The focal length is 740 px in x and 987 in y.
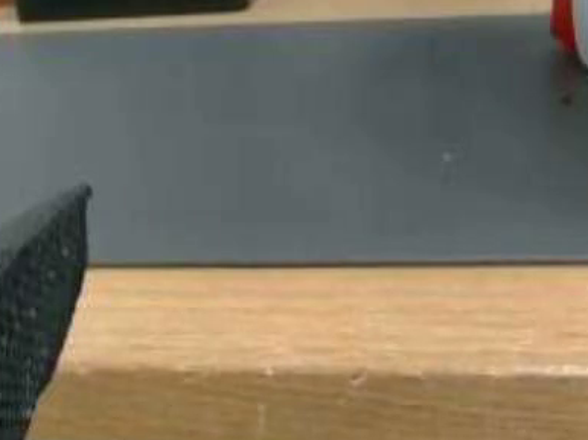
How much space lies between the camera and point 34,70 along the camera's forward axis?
1.755ft

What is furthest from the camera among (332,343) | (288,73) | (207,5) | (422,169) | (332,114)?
(207,5)

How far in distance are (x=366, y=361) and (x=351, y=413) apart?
0.44 inches

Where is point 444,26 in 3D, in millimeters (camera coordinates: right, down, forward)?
(119, -114, 574)

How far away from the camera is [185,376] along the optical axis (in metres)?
0.208

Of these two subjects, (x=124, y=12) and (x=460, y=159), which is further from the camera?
(x=124, y=12)

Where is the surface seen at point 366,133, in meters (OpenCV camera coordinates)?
(0.036, -0.032, 0.363)

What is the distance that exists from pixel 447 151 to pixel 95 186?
0.512ft

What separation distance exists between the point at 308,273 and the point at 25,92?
305mm

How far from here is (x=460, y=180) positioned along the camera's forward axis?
303 mm

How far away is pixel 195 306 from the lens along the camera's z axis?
234 mm

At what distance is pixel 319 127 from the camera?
378 millimetres

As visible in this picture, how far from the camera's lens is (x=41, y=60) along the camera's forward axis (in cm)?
56.5

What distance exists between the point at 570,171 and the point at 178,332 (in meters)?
0.171

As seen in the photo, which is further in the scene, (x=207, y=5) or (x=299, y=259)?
(x=207, y=5)

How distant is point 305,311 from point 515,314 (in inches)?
2.45

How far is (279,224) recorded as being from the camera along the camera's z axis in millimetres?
278

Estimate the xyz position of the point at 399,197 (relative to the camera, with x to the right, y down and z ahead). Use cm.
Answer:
(4.2, -0.7, 29.2)

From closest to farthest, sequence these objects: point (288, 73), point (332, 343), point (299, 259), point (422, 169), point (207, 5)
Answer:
point (332, 343), point (299, 259), point (422, 169), point (288, 73), point (207, 5)

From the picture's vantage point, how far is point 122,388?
0.695 feet

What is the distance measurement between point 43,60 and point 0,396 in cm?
50.5

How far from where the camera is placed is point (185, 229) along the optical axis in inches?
11.09

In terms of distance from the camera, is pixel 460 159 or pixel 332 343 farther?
pixel 460 159
